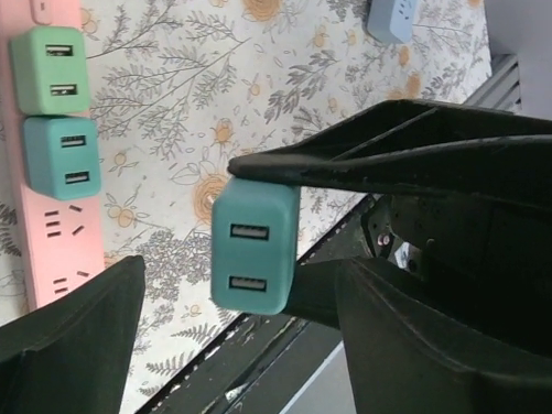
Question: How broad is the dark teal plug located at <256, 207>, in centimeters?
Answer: about 2.7 cm

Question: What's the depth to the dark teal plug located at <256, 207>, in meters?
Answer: about 0.147 m

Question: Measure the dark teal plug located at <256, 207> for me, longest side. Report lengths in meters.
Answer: about 0.043 m

